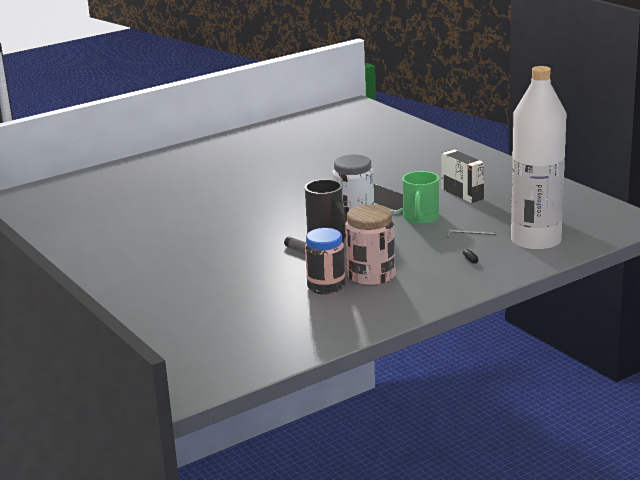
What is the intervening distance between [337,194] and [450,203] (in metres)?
0.293

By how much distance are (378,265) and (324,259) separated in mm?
95

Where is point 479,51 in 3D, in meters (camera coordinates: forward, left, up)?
(5.083, -0.653, 0.772)

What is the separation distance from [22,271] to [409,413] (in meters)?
1.421

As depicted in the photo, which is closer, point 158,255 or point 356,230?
point 356,230

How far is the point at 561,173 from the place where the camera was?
6.935 feet

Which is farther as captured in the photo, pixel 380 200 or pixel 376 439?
pixel 376 439

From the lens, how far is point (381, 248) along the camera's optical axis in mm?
2025

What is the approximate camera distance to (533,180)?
2102 millimetres

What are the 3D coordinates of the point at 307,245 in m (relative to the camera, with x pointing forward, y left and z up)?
(2.015, 0.020, -0.009)

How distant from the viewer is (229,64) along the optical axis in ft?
19.889

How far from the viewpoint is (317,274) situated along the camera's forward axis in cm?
201.7

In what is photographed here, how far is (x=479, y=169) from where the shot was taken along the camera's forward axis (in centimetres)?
232.8

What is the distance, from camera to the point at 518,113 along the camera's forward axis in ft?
6.830

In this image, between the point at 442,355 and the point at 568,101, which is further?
the point at 442,355

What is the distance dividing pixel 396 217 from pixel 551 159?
1.122ft

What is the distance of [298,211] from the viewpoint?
235.0 centimetres
